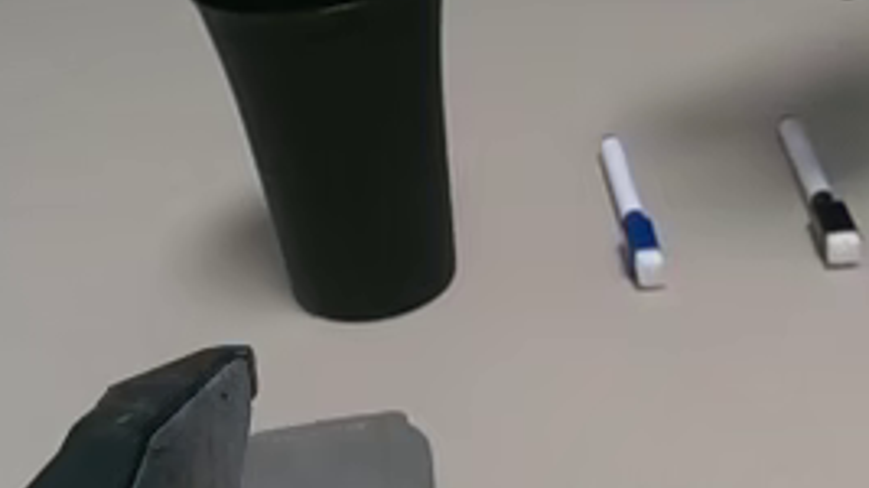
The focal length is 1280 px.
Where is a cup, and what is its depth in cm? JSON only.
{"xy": [317, 21], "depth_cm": 36.7}
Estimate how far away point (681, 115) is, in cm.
55.1
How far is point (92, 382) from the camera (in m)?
0.424
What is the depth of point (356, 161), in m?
0.400
